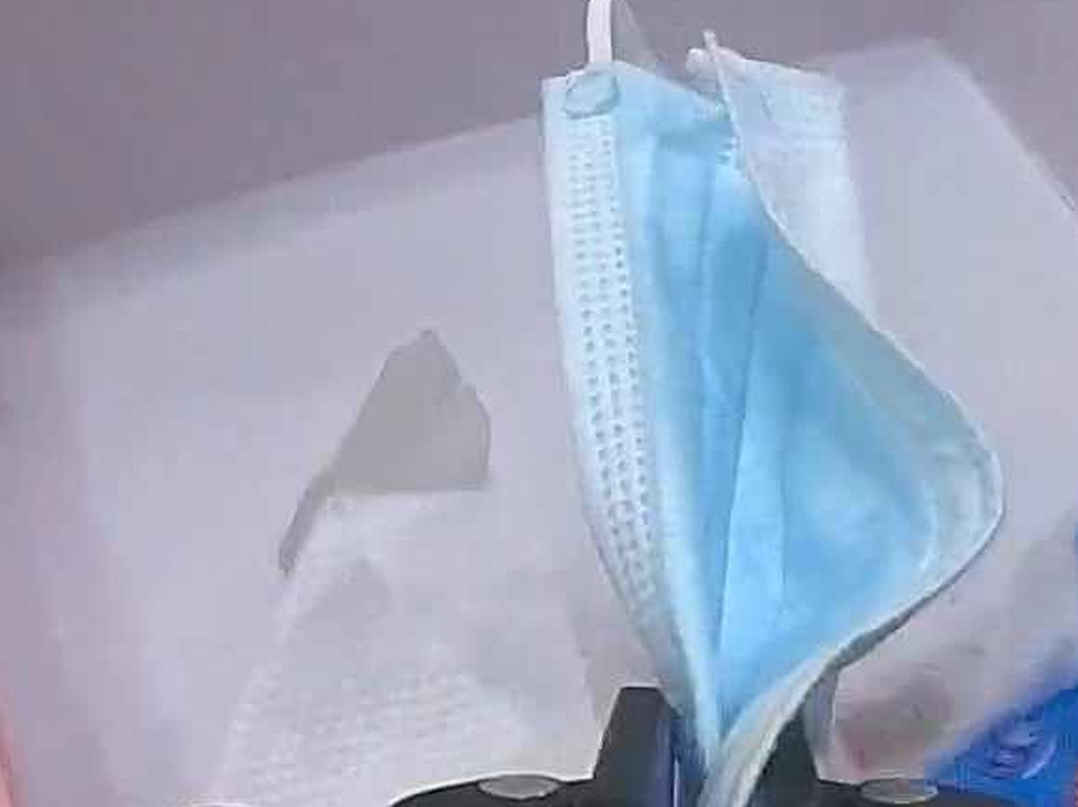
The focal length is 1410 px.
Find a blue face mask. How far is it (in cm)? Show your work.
Position in the image: (783, 484)
Edges: (600, 550), (1000, 497)
Apparent size = sqrt((1000 - 600)**2 + (550 - 497)**2) = 403 px
Real size ~ 4.4 cm
Distance from the camera = focal length * real size / apparent size = 1410 * 4.4 / 403 = 15.4 cm
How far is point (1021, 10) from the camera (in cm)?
39.8
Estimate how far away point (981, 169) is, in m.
0.408
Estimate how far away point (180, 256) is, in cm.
33.8
